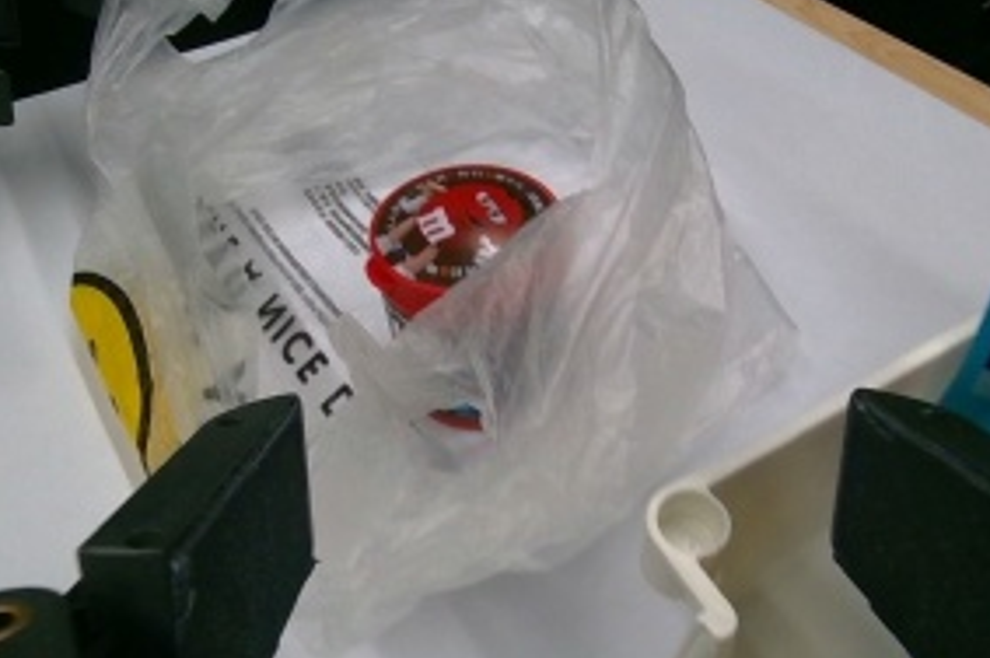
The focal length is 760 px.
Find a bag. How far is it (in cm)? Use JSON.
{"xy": [404, 236], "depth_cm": 24.5}
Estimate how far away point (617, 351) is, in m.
0.223
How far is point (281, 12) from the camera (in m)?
0.354
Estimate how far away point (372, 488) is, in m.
0.199
